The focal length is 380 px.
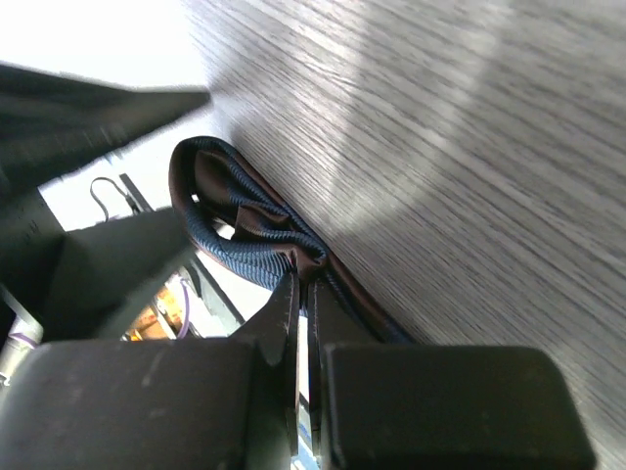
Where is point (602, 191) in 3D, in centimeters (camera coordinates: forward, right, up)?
(5.6, 4.3, 0.6)

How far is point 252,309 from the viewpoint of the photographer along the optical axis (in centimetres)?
30.6

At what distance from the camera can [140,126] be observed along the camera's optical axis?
0.129m

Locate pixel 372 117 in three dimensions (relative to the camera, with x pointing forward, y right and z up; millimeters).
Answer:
(87, 13, 27)

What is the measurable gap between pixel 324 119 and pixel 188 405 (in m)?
0.085

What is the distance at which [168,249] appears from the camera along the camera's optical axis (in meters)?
0.167

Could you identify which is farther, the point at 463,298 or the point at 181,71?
the point at 181,71

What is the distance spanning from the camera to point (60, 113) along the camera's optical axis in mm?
123

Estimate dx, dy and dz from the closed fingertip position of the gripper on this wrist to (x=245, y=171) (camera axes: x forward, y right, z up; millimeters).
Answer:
(7, -25, 44)

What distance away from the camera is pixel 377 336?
0.131m

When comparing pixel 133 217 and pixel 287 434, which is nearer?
pixel 287 434

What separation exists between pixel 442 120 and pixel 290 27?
48 millimetres

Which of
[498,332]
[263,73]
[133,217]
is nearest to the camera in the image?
[498,332]

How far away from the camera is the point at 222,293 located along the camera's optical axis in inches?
15.38

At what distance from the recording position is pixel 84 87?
138 mm

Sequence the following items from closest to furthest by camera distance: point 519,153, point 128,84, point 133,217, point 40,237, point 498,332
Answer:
1. point 519,153
2. point 498,332
3. point 40,237
4. point 133,217
5. point 128,84

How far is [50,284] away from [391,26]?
0.534ft

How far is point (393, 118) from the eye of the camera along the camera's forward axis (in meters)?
0.082

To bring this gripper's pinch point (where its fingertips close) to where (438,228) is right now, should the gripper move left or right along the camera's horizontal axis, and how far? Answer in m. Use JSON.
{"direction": "right", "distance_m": 0.031}

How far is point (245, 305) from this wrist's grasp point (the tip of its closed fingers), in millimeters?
183

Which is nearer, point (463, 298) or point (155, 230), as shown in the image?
point (463, 298)

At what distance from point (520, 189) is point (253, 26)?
0.083 meters

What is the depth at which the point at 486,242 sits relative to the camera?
0.079 meters

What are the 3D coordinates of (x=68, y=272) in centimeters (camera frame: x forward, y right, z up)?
(16.4, -10.6, -1.6)

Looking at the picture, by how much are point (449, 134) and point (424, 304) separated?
0.172 ft

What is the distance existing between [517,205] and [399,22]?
39 millimetres

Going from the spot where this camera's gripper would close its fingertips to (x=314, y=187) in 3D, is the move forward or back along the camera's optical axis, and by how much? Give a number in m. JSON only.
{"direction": "back", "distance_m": 0.025}
